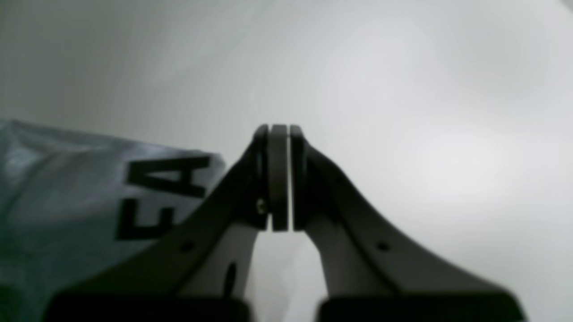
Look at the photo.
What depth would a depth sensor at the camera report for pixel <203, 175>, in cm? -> 18.2 cm or so.
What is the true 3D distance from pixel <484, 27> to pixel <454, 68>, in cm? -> 4.6 cm or so.
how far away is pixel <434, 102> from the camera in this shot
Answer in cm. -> Estimated at 19.4 cm.
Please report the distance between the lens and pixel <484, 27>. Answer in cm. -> Around 20.1 cm.
